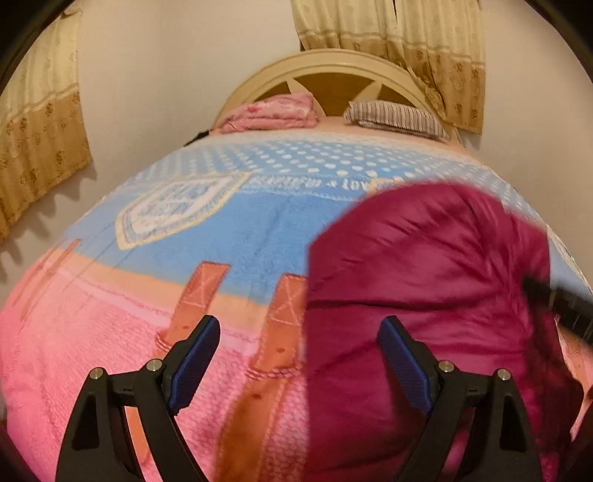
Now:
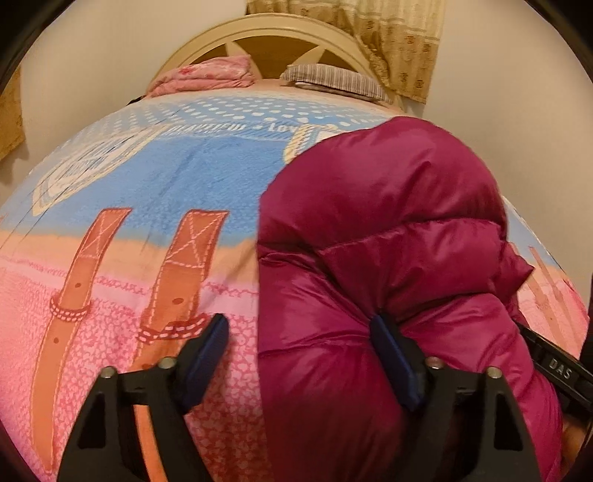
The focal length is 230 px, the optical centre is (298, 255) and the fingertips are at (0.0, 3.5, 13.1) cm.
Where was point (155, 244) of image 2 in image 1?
[257, 301]
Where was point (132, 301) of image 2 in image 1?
[240, 347]
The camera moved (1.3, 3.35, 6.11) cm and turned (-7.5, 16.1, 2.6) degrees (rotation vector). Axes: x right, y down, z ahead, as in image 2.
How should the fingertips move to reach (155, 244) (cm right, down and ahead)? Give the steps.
Match in image 1: (257, 301)
Lens distortion: too large to triangulate
Depth ≈ 17.4 cm
Right of the camera ≈ -12.6 cm
Down from the camera ≈ -1.0 cm
Offset = (right, down, depth) - fingertips = (-12.6, -1.0, 17.4) - (0.0, 3.5, 13.1) = (-12.6, -4.5, 4.3) cm
Between the fingers? no
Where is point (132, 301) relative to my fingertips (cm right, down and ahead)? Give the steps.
Match in image 1: (240, 347)
Lens distortion: too large to triangulate
Depth ≈ 13.5 cm
Right of the camera ≈ -12.4 cm
Down from the camera ≈ 3.4 cm
Offset = (right, down, depth) - fingertips = (-12.4, 3.4, 13.5) - (0.0, 3.5, 13.1) = (-12.4, -0.1, 0.4) cm
Between the fingers? no
